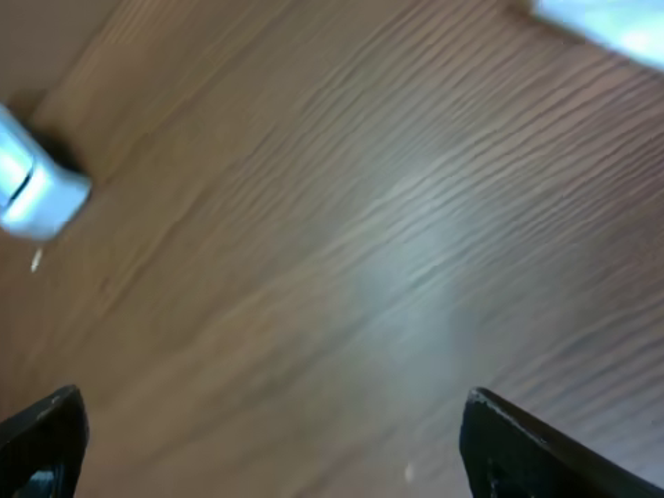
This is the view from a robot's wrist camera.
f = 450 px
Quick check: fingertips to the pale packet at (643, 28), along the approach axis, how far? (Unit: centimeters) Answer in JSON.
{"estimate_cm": 26.5}
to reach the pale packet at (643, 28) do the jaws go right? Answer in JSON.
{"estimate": true}
